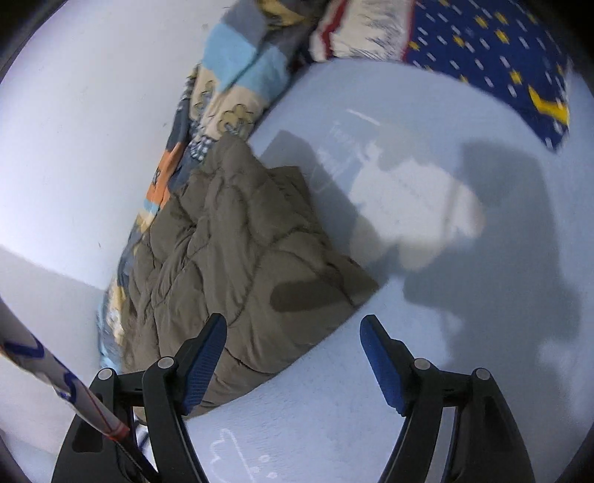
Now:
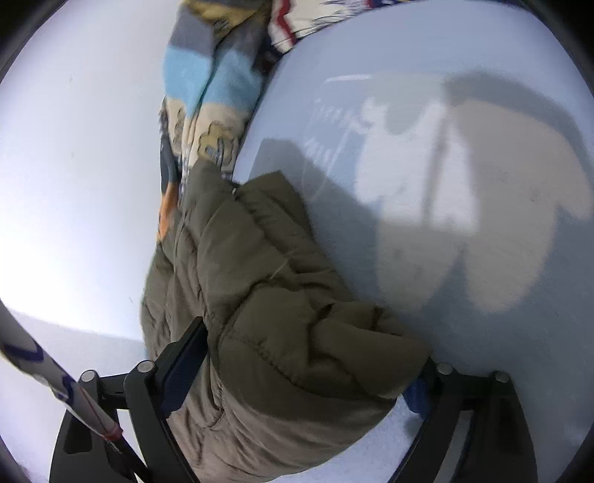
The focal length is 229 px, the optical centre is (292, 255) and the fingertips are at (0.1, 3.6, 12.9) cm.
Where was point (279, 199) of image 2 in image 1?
[296, 185]
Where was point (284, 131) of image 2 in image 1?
[302, 133]
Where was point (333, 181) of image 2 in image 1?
[336, 185]
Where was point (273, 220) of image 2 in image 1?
[294, 198]
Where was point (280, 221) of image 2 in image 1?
[298, 199]
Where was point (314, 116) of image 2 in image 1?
[330, 134]
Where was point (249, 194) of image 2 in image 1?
[277, 176]
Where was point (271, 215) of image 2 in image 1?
[292, 194]
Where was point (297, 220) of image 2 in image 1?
[306, 201]
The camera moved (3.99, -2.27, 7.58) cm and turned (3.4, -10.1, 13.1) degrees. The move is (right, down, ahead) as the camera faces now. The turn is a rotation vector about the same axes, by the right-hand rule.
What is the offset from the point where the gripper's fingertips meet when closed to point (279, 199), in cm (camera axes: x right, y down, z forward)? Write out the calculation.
Match in image 1: (296, 185)
Lens distortion: small
Corrected for the turn = (296, 185) rotated by (-3.4, 10.1, -13.1) degrees = (322, 195)
Parallax in x = 322 - 279 = 43 px
Pixels from centre = 322 - 292 = 30 px
Depth = (focal length · move right - pixels from centre · move ahead) / parallax = (229 · 3.99 - 30 · 7.58) / 43 = (913.71 - 227.4) / 43 = 686.31 / 43 = 16.0 cm
Right of the camera = (x - centre x) · depth / focal length = (279 - 292) · 16.0 / 229 = -0.9 cm
Down from the camera = (y - centre y) · depth / focal length = (199 - 255) · 16.0 / 229 = -3.9 cm
From the fingertips = (right, down, depth) - fingertips = (-0.9, -3.9, 16.0) - (0.1, 3.6, 12.9) = (-1.0, -7.5, 3.1) cm
Would the fingertips close on that exact spot? no
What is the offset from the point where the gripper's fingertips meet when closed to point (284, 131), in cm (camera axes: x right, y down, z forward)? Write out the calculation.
Match in image 1: (302, 133)
Lens distortion: large, but it has little effect on this depth
Corrected for the turn = (302, 133) rotated by (-3.4, 10.1, -13.1) degrees = (316, 145)
Parallax in x = 316 - 284 = 32 px
Pixels from centre = 316 - 292 = 24 px
Depth = (focal length · move right - pixels from centre · move ahead) / parallax = (229 · 3.99 - 24 · 7.58) / 32 = (913.71 - 181.92) / 32 = 731.79 / 32 = 22.9 cm
Right of the camera ≈ -0.9 cm
Down from the camera ≈ -13.8 cm
From the fingertips = (right, down, depth) - fingertips = (-0.9, -13.8, 22.9) - (0.1, 3.6, 12.9) = (-1.0, -17.4, 10.0) cm
Would the fingertips close on that exact spot? no
